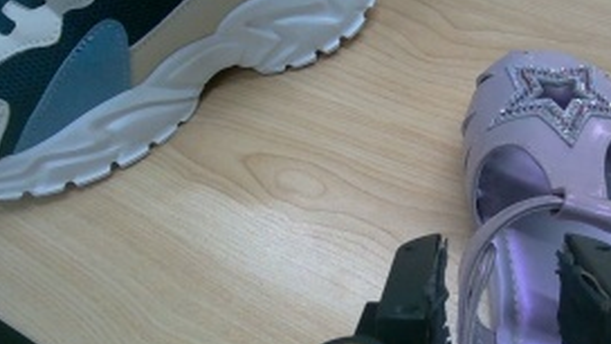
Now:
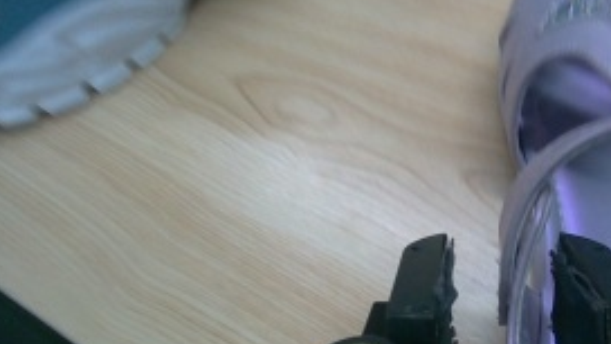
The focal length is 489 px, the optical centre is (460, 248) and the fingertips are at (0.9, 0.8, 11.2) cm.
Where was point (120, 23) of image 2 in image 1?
[147, 113]
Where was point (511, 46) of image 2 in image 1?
[470, 135]
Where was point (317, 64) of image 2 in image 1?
[312, 144]
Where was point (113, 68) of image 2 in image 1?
[139, 150]
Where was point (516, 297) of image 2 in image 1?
[468, 329]
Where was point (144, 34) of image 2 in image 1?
[167, 122]
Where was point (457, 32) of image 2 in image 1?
[429, 120]
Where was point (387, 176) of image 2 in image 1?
[370, 238]
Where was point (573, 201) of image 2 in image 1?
[509, 259]
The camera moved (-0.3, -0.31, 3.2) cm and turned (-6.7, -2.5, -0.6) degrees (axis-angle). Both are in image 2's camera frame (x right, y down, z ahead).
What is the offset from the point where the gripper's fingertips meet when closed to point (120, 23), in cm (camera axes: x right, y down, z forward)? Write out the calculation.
Same point in image 1: (147, 113)
Lens distortion: small
Corrected for the turn = (147, 113) rotated by (6.7, 2.5, 0.6) degrees = (166, 50)
Parallax in x = 166 - 120 = 46 px
Pixels from centre = 166 - 460 = -294 px
Depth = (focal length * move right - pixels from centre * move ahead) / parallax = (489 * (-0.3) - (-294) * 3.2) / 46 = (-146.7 - (-940.8)) / 46 = 794.1 / 46 = 17.3 cm
Right of the camera ~ -12.2 cm
Down from the camera ~ -8.0 cm
From the fingertips = (right, down, depth) - fingertips = (-12.2, -8.0, 17.3) - (0.9, 0.8, 11.2) = (-13.1, -8.8, 6.1) cm
Would the fingertips close on that exact spot? no
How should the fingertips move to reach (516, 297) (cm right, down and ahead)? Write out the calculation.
Same point in image 1: (468, 329)
Lens distortion: small
Corrected for the turn = (468, 329) rotated by (6.7, 2.5, 0.6) degrees = (489, 271)
Parallax in x = 489 - 516 = -27 px
Pixels from centre = 489 - 460 = 29 px
Depth = (focal length * move right - pixels from centre * move ahead) / parallax = (489 * (-0.3) - 29 * 3.2) / (-27) = (-146.7 - 92.8) / (-27) = -239.5 / (-27) = 8.9 cm
Right of the camera = (x - centre x) * depth / focal length = (516 - 460) * 8.9 / 489 = 1.0 cm
Down from the camera = (y - centre y) * depth / focal length = (297 - 248) * 8.9 / 489 = 0.9 cm
From the fingertips = (right, down, depth) - fingertips = (1.0, 0.9, 8.9) - (0.9, 0.8, 11.2) = (0.1, 0.1, -2.3) cm
Would the fingertips close on that exact spot? yes
